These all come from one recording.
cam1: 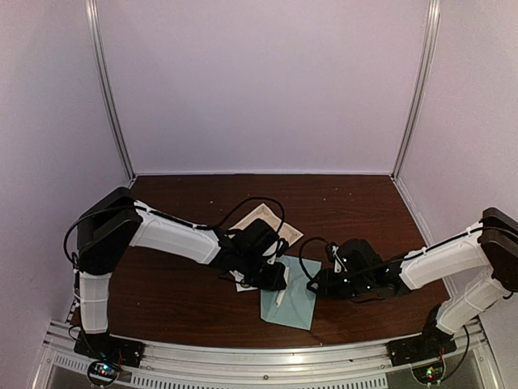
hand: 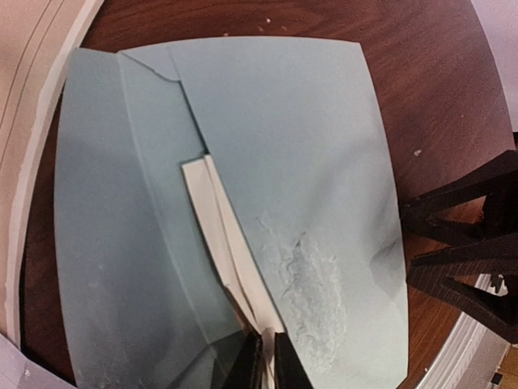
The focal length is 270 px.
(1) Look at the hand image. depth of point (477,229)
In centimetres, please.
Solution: That's 13.0 cm.
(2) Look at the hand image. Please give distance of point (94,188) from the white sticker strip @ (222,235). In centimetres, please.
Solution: 4.2 cm or so.
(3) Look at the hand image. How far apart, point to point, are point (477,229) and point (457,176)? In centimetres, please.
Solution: Estimated: 6.3 cm.
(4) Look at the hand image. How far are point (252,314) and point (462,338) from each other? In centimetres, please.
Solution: About 27.1 cm.
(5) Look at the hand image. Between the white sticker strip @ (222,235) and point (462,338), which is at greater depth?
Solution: Looks like point (462,338).
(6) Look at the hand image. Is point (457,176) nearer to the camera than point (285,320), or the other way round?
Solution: Point (285,320), by the look of it.
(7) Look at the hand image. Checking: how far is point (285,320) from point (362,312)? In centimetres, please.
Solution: The distance is about 4.7 cm.
